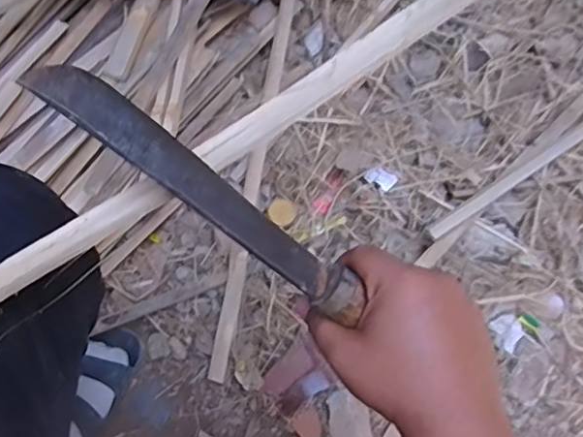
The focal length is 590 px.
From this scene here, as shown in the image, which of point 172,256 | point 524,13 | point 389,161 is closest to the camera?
point 172,256

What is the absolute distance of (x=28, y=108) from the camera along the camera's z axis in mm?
783

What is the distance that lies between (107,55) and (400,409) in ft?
2.252

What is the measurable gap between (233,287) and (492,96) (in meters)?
0.476

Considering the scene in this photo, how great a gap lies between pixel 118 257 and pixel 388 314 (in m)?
0.503

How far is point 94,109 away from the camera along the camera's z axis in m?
0.328

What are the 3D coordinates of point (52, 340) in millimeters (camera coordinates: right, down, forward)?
(-173, 88, 396)

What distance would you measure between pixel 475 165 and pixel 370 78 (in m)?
0.196

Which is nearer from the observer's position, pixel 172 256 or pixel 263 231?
pixel 263 231

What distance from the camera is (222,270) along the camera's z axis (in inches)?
31.57

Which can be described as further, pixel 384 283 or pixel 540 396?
pixel 540 396

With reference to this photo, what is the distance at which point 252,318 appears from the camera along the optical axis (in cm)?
78.2

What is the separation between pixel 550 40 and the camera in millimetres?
1032

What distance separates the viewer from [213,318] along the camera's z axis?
775mm

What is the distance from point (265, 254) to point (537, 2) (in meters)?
0.858

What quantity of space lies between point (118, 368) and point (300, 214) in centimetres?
33.9

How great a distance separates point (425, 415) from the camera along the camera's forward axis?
1.088 feet

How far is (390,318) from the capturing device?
0.361m

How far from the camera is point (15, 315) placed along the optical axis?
36.7 cm

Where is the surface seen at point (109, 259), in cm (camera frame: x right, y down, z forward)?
(-24.7, 5.5, 76.9)

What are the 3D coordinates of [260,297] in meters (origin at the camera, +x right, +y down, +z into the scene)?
(-0.045, 0.108, 0.786)

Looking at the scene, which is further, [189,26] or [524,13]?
[524,13]

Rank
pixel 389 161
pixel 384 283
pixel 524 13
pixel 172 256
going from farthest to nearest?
pixel 524 13 → pixel 389 161 → pixel 172 256 → pixel 384 283
